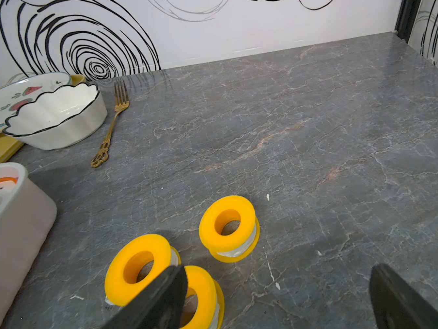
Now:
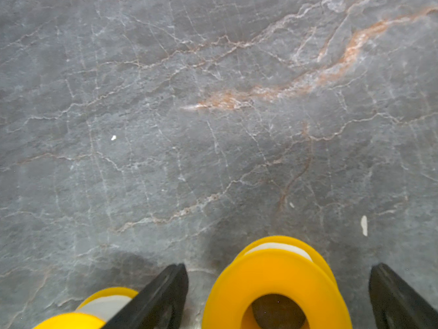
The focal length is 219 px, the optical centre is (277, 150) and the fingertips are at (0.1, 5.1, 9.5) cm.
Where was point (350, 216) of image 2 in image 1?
[262, 195]
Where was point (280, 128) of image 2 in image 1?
[233, 171]
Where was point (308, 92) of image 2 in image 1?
[244, 159]
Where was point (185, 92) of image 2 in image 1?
[195, 167]
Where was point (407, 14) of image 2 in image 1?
[278, 131]
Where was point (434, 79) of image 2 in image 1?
[289, 147]
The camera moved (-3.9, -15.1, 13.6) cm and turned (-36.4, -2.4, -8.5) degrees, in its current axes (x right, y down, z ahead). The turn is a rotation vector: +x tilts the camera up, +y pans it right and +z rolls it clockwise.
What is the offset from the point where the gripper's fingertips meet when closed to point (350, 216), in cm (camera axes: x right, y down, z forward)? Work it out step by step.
Same point in image 1: (262, 195)
Lens distortion: small
With the camera's turn undone = (262, 195) rotated by (36.4, 2.4, 8.5) degrees = (275, 47)
Disparity in y = 47 - 216 = -169 px
Pixels from centre = 47 - 150 = -103 px
Depth = (focal length * move down - pixels from centre * move ahead) / disparity = (219 * (-15.1) - (-103) * 13.6) / (-169) = (-3306.9 - (-1400.8)) / (-169) = -1906.1 / (-169) = 11.3 cm
Right of the camera ≈ 3.8 cm
Down from the camera ≈ 3.2 cm
Offset = (right, down, depth) - fingertips = (3.8, 3.2, 11.3) - (0.1, 5.1, 9.5) = (3.7, -1.9, 1.8) cm
Between the fingers? no
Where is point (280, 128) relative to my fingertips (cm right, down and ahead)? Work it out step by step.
Same point in image 1: (233, 171)
Lens distortion: small
With the camera's turn undone = (233, 171) rotated by (36.4, 2.4, 8.5) degrees = (245, 12)
Disparity in y = 12 - 128 = -116 px
Pixels from centre = 12 - 150 = -138 px
Depth = (focal length * move down - pixels from centre * move ahead) / disparity = (219 * (-15.1) - (-138) * 13.6) / (-116) = (-3306.9 - (-1876.8)) / (-116) = -1430.1 / (-116) = 12.3 cm
Right of the camera = (x - centre x) * depth / focal length = (280 - 277) * 12.3 / 219 = 0.2 cm
Down from the camera = (y - centre y) * depth / focal length = (128 - 150) * 12.3 / 219 = -1.2 cm
Offset = (right, down, depth) - fingertips = (0.2, -1.2, 12.3) - (0.1, 5.1, 9.5) = (0.1, -6.3, 2.8) cm
Between the fingers? no
